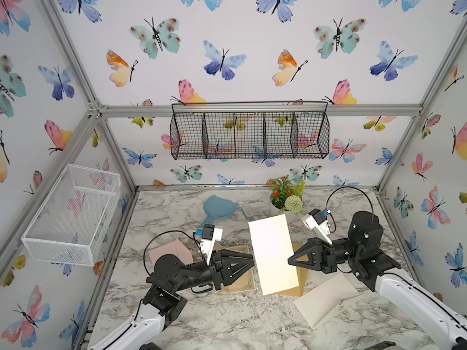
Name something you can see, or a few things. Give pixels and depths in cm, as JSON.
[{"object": "cream white envelope", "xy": [314, 305], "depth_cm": 88.2}, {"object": "teal plastic dustpan", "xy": [216, 206], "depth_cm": 116.6}]
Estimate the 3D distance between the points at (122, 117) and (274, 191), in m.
0.645
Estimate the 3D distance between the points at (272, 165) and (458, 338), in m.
0.904
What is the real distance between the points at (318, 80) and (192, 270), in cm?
76.0
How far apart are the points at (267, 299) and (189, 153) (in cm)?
61.1
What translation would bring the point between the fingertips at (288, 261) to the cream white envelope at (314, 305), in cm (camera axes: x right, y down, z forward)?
12.8, 19.3, 23.8
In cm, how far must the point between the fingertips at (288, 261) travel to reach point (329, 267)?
9.8
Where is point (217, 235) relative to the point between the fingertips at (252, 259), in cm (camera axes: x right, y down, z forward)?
-8.2, -6.2, -3.6
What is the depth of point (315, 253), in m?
0.637
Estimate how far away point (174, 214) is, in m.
1.144
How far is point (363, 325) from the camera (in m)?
0.848
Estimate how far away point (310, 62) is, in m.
0.859
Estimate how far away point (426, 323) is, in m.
0.476
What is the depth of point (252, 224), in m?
0.644
